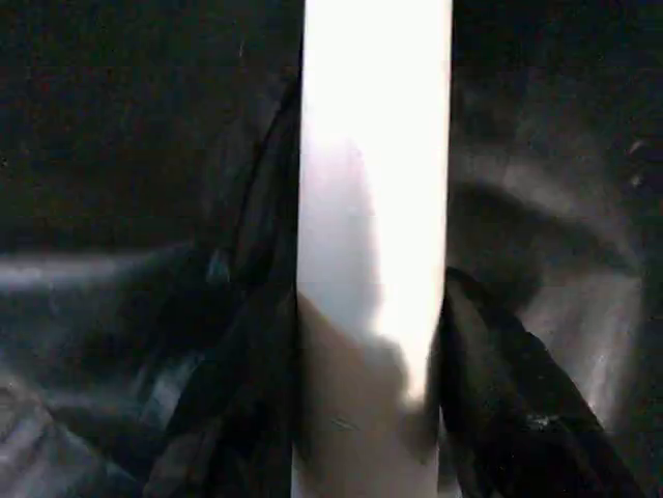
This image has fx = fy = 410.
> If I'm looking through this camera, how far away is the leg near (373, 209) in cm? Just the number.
8.7
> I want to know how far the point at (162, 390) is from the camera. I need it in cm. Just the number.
12.1
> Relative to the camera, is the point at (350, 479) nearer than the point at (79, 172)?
Yes
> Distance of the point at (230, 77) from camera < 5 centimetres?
No
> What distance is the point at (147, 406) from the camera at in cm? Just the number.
12.1
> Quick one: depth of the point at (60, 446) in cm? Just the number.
12.2
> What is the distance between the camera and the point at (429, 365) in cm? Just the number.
9.2
